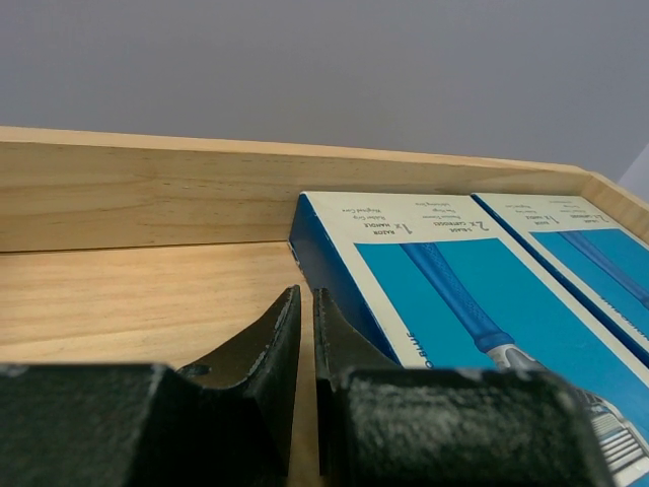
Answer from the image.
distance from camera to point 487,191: 26 cm
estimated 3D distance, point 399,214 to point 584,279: 10 cm
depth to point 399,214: 21 cm
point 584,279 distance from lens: 20 cm
